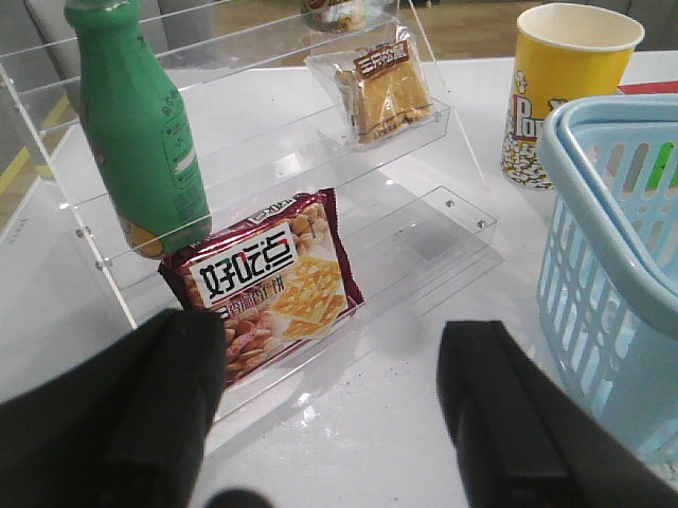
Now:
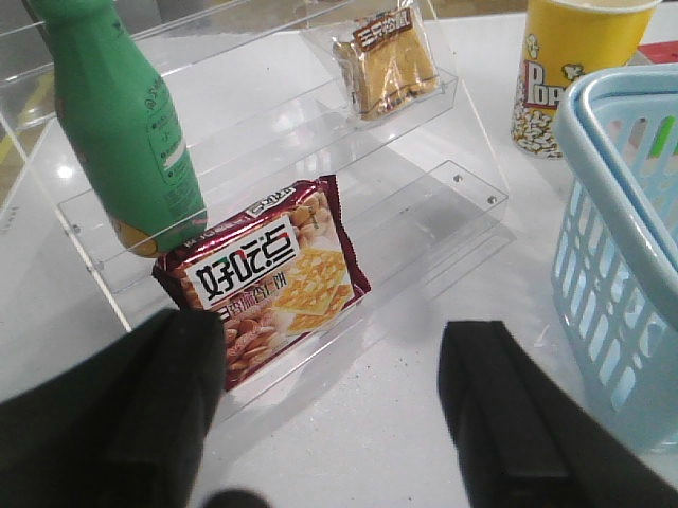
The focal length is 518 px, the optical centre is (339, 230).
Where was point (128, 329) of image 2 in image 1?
[134, 326]
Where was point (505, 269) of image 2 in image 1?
[494, 288]
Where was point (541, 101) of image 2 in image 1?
[529, 133]
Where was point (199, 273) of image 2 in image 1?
[203, 272]
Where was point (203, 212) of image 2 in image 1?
[208, 217]
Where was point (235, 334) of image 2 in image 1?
[233, 335]
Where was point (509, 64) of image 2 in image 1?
[500, 102]
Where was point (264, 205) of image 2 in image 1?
[266, 213]
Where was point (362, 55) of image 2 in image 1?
[362, 82]
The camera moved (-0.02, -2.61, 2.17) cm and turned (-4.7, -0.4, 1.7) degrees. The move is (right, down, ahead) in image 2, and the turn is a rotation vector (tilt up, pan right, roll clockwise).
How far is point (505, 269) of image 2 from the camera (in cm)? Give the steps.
Match in image 1: (494, 288)
Lens distortion: small
With the camera's turn undone = (494, 288) rotated by (4.7, 0.4, -1.7) degrees = (498, 241)
Shift in y = 241 - 269 = -28 px
Pixels from centre = 241 - 230 = 11 px
Depth = (focal length * move down - pixels from centre * move ahead) / shift = (518 * (-2.61) - 11 * 2.17) / (-28) = (-1351.98 - 23.87) / (-28) = -1375.85 / (-28) = 49.1 cm
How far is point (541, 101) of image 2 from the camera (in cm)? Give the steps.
Match in image 1: (529, 133)
Lens distortion: small
With the camera's turn undone = (529, 133) rotated by (4.7, 0.4, -1.7) degrees = (533, 82)
Shift in y = 82 - 101 = -19 px
Pixels from centre = 82 - 230 = -148 px
Depth = (focal length * move down - pixels from centre * move ahead) / shift = (518 * (-2.61) - (-148) * 2.17) / (-19) = (-1351.98 - (-321.16)) / (-19) = -1030.82 / (-19) = 54.3 cm
